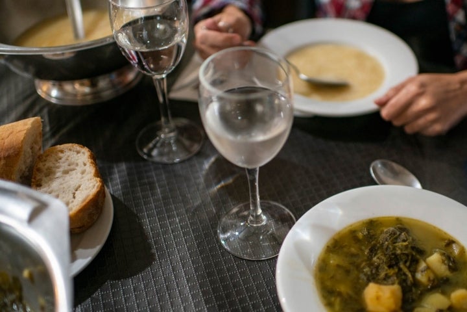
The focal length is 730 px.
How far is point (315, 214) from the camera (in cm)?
70.9
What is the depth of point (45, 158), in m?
0.78
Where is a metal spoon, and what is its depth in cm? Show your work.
Pixel: (318, 79)
Edge pixels: (287, 61), (347, 85)
Size in the image = √((347 - 287)² + (85 - 61)²) = 65 px
Actual size ≈ 8.0 cm
Depth = focal length · actual size / size in the image = 730 · 8.0 / 65 = 89.8 cm
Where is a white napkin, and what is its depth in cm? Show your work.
Pixel: (187, 81)
Edge pixels: (179, 99), (198, 55)
Size in the image = √((198 - 179)² + (99 - 55)²) = 48 px
Actual size ≈ 6.1 cm
Depth = focal length · actual size / size in the image = 730 · 6.1 / 48 = 92.8 cm
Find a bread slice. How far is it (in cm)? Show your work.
Pixel: (71, 182)
Edge pixels: (51, 147), (95, 221)
Size in the image = √((95 - 51)² + (221 - 147)²) = 86 px
Actual size ≈ 8.9 cm
Depth = focal length · actual size / size in the image = 730 · 8.9 / 86 = 75.5 cm
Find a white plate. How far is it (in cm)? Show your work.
Pixel: (351, 36)
Edge pixels: (261, 40), (418, 71)
Size in the image = √((418 - 261)² + (71 - 40)²) = 160 px
Actual size ≈ 20.8 cm
Depth = focal length · actual size / size in the image = 730 · 20.8 / 160 = 94.9 cm
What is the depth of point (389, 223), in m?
0.71
